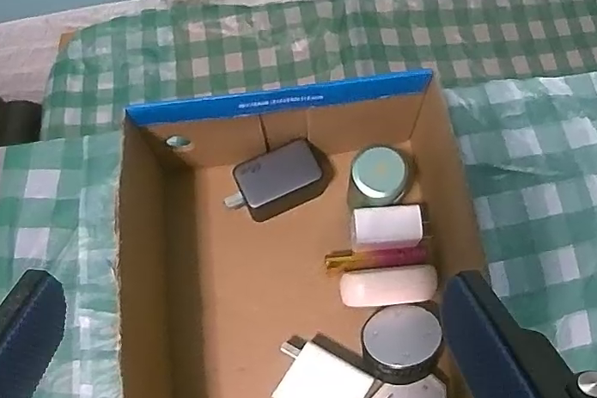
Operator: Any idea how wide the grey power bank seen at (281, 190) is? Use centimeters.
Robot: 4.9 centimeters or so.
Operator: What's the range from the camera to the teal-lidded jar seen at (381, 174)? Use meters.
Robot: It's 0.374 meters away.
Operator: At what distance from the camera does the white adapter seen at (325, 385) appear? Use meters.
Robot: Maybe 0.339 meters.
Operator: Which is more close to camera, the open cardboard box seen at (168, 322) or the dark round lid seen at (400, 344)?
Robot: The dark round lid is closest.
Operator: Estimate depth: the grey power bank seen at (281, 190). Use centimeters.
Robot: That's 40.4 centimeters.
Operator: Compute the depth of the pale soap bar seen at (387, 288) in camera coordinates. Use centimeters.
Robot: Roughly 35.3 centimeters.
